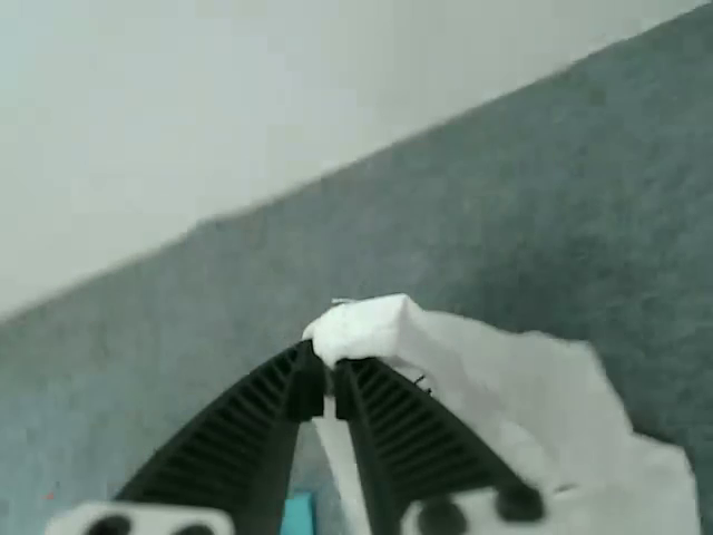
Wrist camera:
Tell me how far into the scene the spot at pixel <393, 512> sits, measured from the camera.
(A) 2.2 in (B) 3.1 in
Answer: (B) 3.1 in
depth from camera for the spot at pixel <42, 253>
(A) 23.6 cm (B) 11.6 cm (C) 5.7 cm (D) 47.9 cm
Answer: (D) 47.9 cm
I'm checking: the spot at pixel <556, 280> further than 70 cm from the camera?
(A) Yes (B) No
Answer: (B) No
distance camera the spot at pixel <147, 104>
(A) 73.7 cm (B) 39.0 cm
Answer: (B) 39.0 cm
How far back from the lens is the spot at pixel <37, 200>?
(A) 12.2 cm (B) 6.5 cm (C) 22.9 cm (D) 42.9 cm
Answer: (D) 42.9 cm
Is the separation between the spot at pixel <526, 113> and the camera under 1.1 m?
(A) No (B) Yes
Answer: (B) Yes
